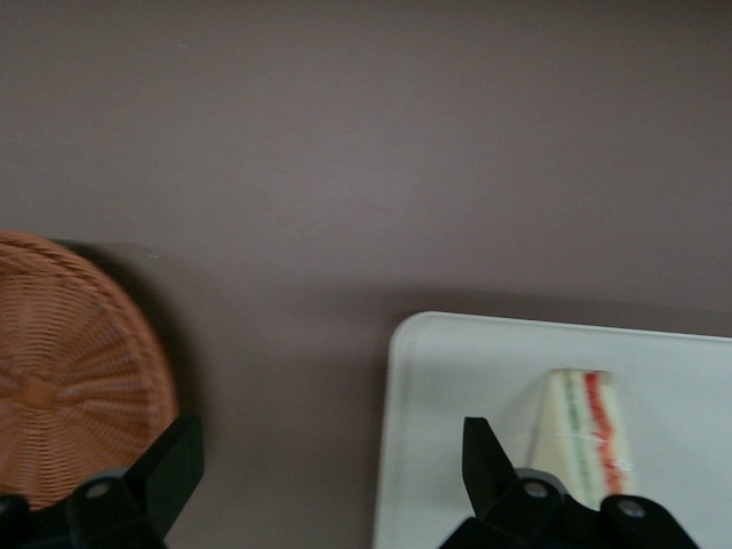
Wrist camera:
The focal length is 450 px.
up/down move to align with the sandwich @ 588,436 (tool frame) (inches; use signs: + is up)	-4
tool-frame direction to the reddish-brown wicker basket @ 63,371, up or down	down
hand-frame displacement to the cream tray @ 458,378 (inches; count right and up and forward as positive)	(4, -3, 8)
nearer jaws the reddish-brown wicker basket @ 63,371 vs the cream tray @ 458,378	cream tray
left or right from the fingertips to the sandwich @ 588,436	right
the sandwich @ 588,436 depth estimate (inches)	13
